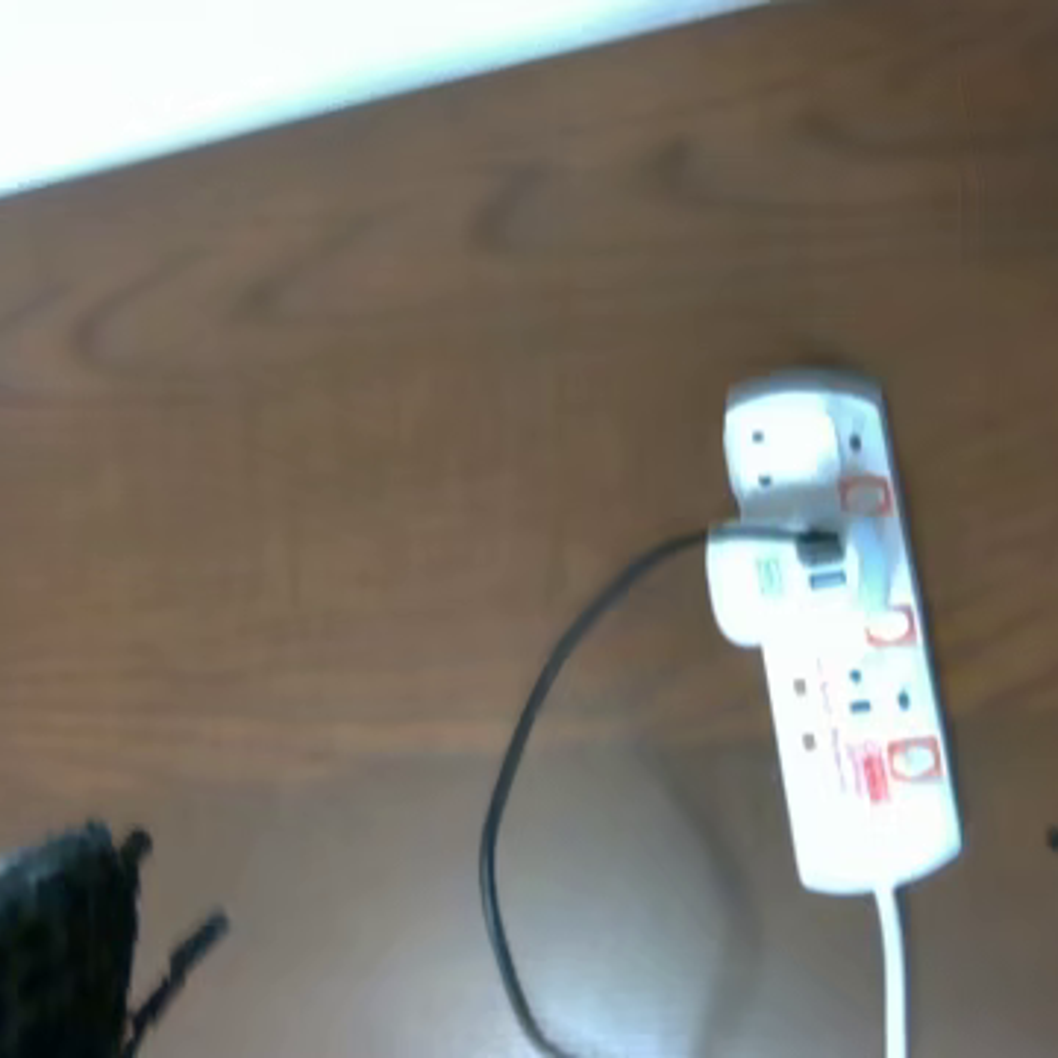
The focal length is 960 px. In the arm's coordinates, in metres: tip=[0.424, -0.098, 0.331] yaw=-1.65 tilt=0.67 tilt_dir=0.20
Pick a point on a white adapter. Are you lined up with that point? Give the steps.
White adapter: pixel (812, 601)
Spot straight below the gripper: (740, 764)
Error right in the picture ≈ 0.032 m
Error up in the picture ≈ 0.064 m
Picture right, in the arm's axes = (cos(yaw), sin(yaw)) = (cos(-1.65), sin(-1.65)) = (-0.079, -0.997)
Picture up, in the arm's axes = (-sin(yaw), cos(yaw)) = (0.997, -0.079)
Move = error right · picture right + error up · picture up = 0.032 · (-0.079, -0.997) + 0.064 · (0.997, -0.079) = (0.061, -0.037) m
Target = tip + move = (0.424, -0.098) + (0.061, -0.037) = (0.485, -0.135) m
Distance to move = √(0.061² + (-0.037)²) = 0.071 m
Lined up (within 0.02 m)? 0.071 ≥ 0.02, so no
